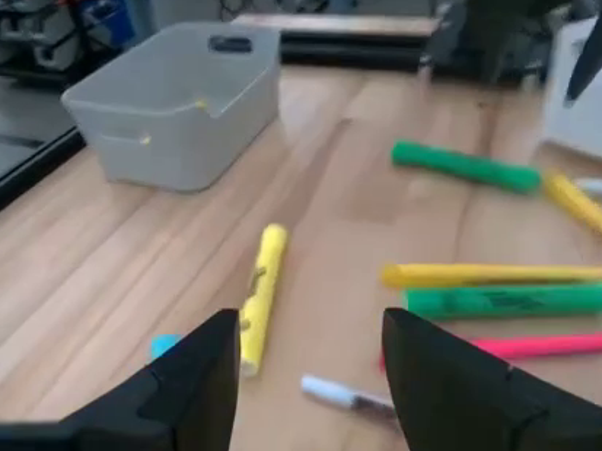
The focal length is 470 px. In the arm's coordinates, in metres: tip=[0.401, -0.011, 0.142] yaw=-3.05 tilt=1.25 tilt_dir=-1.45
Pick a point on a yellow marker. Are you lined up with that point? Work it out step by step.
Yellow marker: at (267, 289)
Where the gripper would land if it went straight down: below the picture
Gap right in the picture ≈ -0.023 m
Gap up in the picture ≈ 0.149 m
Picture right, in the arm's axes = (cos(yaw), sin(yaw)) = (cos(-3.05), sin(-3.05)) = (-0.996, -0.091)
Picture up, in the arm's axes = (-sin(yaw), cos(yaw)) = (0.091, -0.996)
Move = gap right × picture right + gap up × picture up = -0.023 × (-0.996, -0.091) + 0.149 × (0.091, -0.996) = (0.036, -0.146) m
New position = tip + move = (0.401, -0.011) + (0.036, -0.146) = (0.437, -0.157) m
Length of the move = √(0.036² + (-0.146)²) = 0.150 m
Lined up (within 0.02 m)? 0.150 ≥ 0.02, so no
